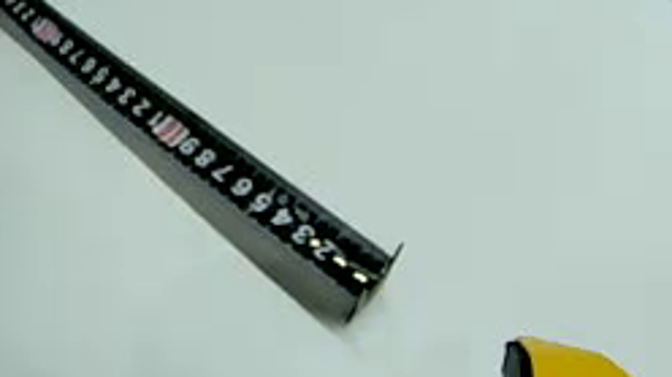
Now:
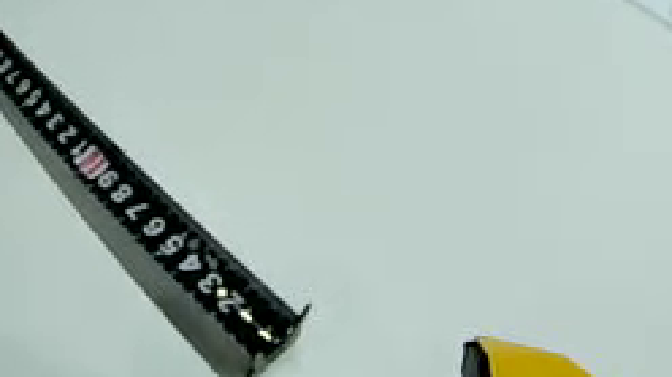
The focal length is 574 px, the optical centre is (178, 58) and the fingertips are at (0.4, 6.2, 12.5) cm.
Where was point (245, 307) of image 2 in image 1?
[338, 254]
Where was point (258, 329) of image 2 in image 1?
[353, 272]
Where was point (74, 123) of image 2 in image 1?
[148, 96]
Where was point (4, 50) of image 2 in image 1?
[63, 31]
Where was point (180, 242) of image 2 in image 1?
[269, 199]
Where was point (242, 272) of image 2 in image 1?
[333, 221]
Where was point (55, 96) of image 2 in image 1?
[125, 72]
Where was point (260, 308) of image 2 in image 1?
[353, 253]
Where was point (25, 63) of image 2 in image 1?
[89, 43]
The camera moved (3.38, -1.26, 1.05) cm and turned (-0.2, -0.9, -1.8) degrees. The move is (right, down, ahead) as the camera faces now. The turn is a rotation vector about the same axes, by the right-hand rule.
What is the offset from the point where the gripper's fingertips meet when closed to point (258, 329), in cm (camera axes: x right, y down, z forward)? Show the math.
Same point in image 1: (353, 272)
Lens distortion: too large to triangulate
Depth by eye ≈ 16.3 cm
Right of the camera ≈ 2.5 cm
Down from the camera ≈ 8.4 cm
Offset = (right, down, depth) − fingertips = (2.5, 8.4, 16.3) − (0.4, 6.2, 12.5) = (2.1, 2.2, 3.8) cm
Between the fingers? no
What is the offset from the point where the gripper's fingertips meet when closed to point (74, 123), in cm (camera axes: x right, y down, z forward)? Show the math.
Same point in image 1: (148, 96)
Lens distortion: small
Without the rotation = (148, 96) rotated by (0.2, 0.9, 1.8) degrees = (156, 93)
Parallax in x = 156 − 74 = 82 px
Pixels from centre = 156 − 178 = -22 px
Depth = (focal length × move right − pixels from centre × move ahead) ÷ parallax = (574 × 3.38 − (-22) × 1.05) ÷ 82 = (1940.12 − (-23.1)) ÷ 82 = 1963.22 ÷ 82 = 23.9 cm
Right of the camera = (x − centre x) × depth ÷ focal length = (74 − 178) × 23.9 ÷ 574 = -4.3 cm
Down from the camera = (y − centre y) × depth ÷ focal length = (123 − 58) × 23.9 ÷ 574 = 2.7 cm
Offset = (right, down, depth) − fingertips = (-4.3, 2.7, 23.9) − (0.4, 6.2, 12.5) = (-4.7, -3.5, 11.4) cm
Between the fingers? no
